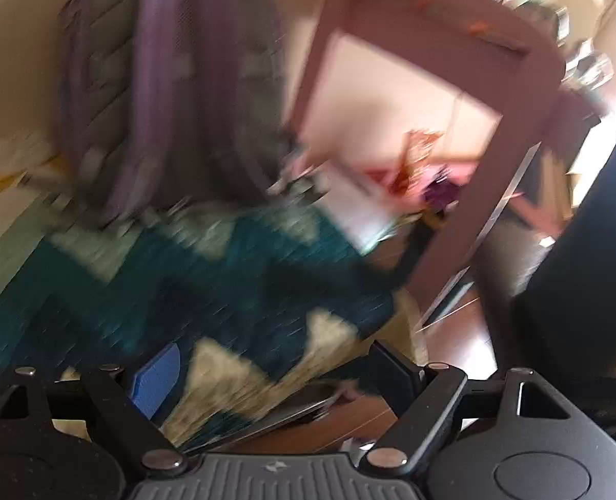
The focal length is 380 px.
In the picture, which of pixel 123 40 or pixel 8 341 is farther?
pixel 123 40

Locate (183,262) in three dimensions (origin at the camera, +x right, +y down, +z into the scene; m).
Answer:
(-0.158, 0.016, 0.472)

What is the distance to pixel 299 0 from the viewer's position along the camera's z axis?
64.4cm

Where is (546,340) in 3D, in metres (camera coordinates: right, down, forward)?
(0.322, 0.119, 0.432)

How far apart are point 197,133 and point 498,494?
21.27 inches

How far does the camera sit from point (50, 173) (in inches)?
20.06

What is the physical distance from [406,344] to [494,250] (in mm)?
221

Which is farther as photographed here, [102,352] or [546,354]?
[546,354]

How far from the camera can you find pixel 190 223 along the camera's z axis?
52.9cm

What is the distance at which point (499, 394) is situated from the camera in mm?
86

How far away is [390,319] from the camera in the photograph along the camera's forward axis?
20.91 inches

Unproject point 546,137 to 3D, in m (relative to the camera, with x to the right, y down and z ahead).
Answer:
(0.323, -0.149, 0.427)

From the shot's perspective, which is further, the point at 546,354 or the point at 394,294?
the point at 394,294

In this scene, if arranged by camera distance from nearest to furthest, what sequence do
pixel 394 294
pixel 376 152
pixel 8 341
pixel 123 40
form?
pixel 8 341 → pixel 123 40 → pixel 394 294 → pixel 376 152

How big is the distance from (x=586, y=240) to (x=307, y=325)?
37.2 cm

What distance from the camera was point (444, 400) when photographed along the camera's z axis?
0.08 meters

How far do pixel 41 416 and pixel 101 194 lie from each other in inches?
17.89

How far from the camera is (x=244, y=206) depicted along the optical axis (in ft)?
1.92

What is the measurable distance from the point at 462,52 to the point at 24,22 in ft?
2.23

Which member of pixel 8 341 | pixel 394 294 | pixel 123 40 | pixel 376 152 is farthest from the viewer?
pixel 376 152

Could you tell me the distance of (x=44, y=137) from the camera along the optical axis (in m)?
0.53

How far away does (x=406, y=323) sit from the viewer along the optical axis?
0.56 metres

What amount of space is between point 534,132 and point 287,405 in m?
0.60
